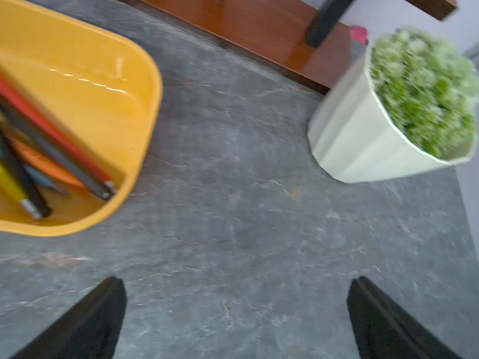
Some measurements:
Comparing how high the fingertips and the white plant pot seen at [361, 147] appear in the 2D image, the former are lower.
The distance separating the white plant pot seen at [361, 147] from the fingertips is 201 mm.
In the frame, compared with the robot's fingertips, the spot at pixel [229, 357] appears lower.
